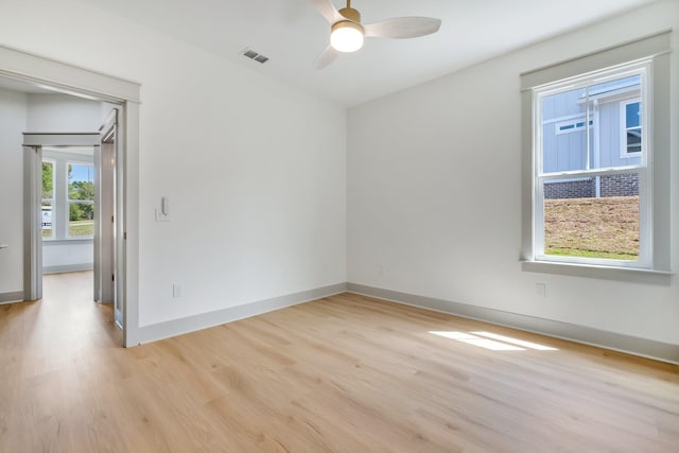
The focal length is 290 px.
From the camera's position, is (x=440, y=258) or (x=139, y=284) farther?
(x=440, y=258)

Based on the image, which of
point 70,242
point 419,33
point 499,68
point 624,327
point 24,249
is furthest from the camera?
point 70,242

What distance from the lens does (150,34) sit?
8.74ft

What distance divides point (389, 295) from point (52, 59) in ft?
13.2

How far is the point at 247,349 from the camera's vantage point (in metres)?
2.52

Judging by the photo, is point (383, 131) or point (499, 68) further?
point (383, 131)

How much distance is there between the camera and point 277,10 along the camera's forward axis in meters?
2.40

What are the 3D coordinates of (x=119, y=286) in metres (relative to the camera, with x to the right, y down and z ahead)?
(-2.18, 0.60, 2.92)

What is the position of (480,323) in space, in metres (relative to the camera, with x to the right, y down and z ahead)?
(1.50, 1.03, 3.14)

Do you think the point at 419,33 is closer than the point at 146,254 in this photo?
Yes

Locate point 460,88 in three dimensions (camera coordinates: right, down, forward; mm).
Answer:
(1379, -1566, 3348)

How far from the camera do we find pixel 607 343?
8.19ft

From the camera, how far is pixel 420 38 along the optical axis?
2.77 m

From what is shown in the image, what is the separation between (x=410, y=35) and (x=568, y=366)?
267cm

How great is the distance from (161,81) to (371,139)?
260 cm

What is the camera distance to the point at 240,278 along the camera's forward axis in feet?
10.9

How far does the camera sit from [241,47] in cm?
295

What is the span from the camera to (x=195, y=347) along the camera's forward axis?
2553 mm

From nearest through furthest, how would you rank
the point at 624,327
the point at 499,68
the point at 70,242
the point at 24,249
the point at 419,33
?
the point at 419,33 → the point at 624,327 → the point at 499,68 → the point at 24,249 → the point at 70,242

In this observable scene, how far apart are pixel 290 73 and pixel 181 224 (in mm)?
2123

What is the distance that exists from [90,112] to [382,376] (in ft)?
17.4

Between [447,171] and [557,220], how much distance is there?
1202 millimetres

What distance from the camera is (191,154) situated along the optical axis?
115 inches
